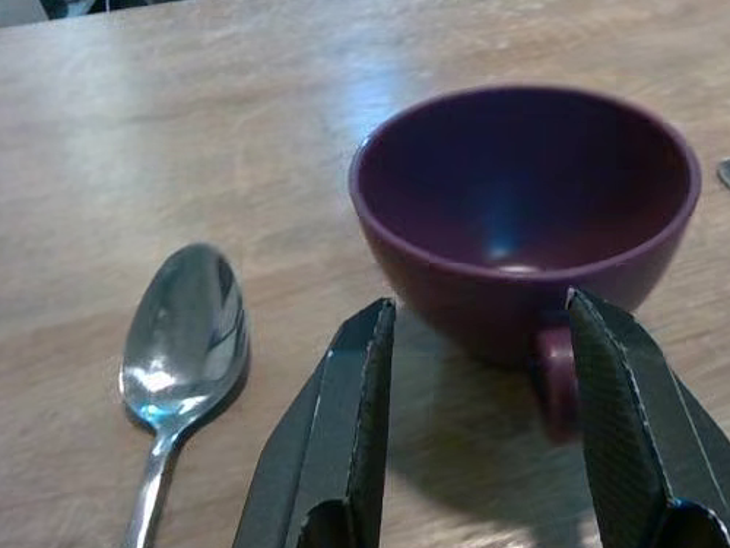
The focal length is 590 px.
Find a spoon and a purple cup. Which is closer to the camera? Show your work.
Spoon: pixel (178, 364), depth ≈ 18.6 cm
Purple cup: pixel (524, 218), depth ≈ 21.2 cm
Compare the depths: 18.6 < 21.2
Answer: spoon
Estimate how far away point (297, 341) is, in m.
0.208
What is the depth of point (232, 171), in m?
0.300
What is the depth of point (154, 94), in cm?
38.3
